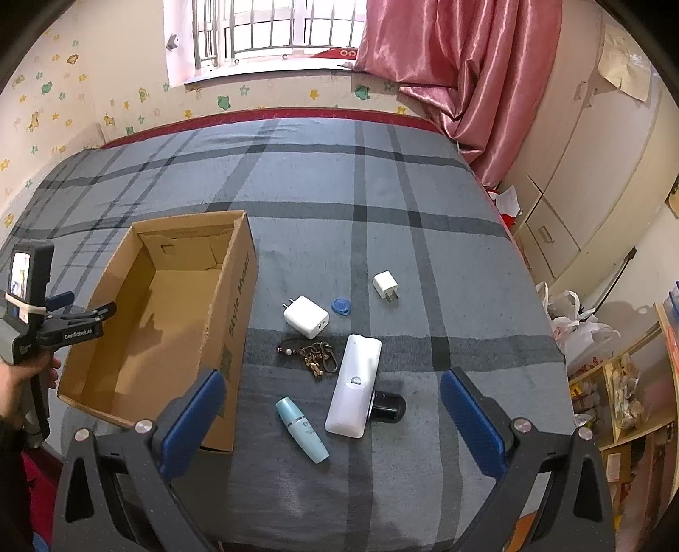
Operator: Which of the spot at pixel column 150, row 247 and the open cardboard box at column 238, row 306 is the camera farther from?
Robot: The spot at pixel column 150, row 247
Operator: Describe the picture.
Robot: A gripper's two blue-padded fingers reach over a grey checked bed holding an open cardboard box and several small items, with a pink curtain and a barred window behind.
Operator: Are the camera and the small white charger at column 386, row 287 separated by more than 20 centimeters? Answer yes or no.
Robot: Yes
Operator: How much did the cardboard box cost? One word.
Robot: Unknown
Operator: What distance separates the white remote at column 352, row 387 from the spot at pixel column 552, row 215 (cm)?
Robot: 119.3 centimeters
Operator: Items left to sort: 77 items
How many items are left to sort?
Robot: There are 77 items left to sort.
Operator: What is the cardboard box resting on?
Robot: The cardboard box is on a bed with a grey checked cover.
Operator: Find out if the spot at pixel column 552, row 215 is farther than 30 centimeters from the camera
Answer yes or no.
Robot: Yes
